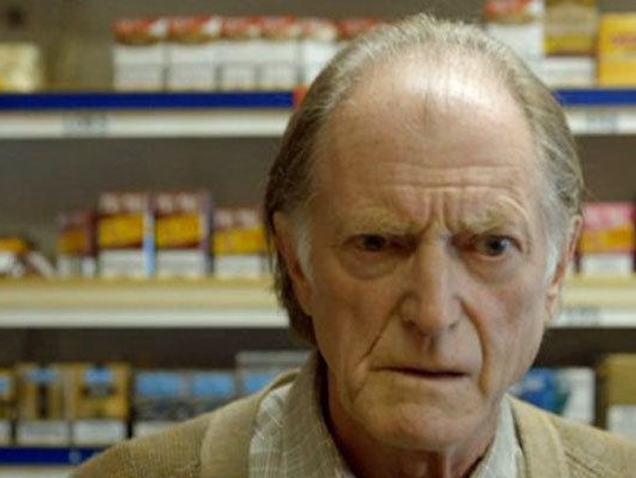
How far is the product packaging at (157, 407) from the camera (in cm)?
309.4
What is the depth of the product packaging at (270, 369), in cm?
310.0
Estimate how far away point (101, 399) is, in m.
3.098
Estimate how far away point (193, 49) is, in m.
3.059
